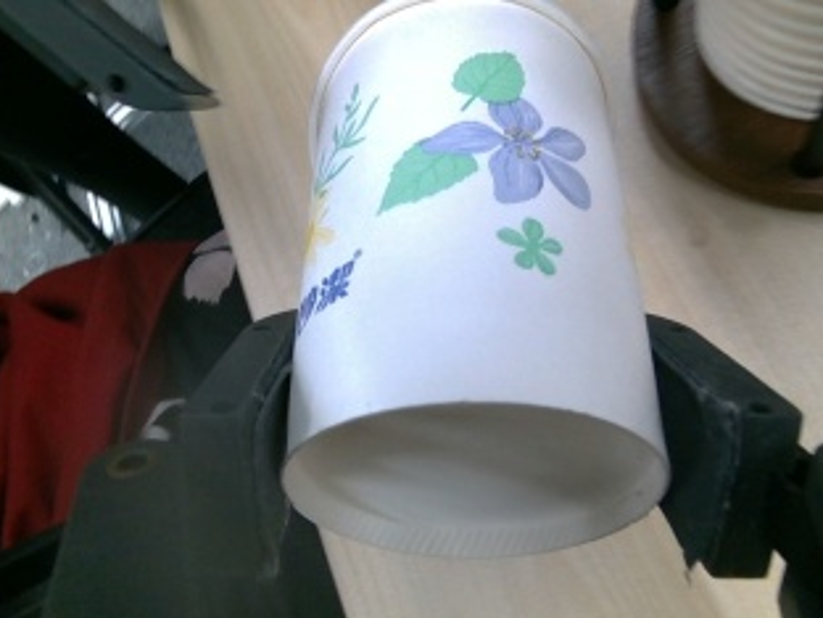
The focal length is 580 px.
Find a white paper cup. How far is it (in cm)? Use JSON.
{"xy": [510, 326], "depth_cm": 5.8}
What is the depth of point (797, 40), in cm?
12.0
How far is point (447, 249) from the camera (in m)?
0.063
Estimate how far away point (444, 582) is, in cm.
17.8
